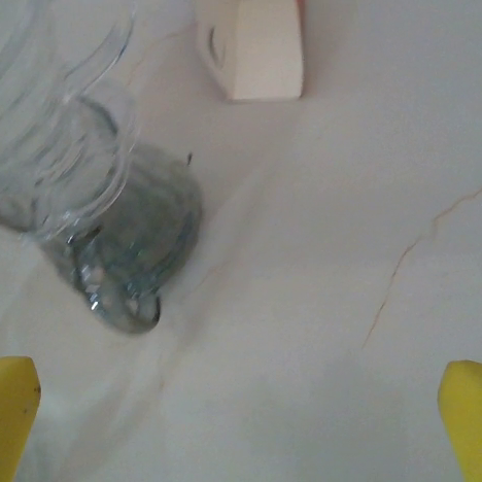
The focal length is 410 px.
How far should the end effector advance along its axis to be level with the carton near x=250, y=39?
0.286 metres

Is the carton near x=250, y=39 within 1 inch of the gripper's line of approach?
No

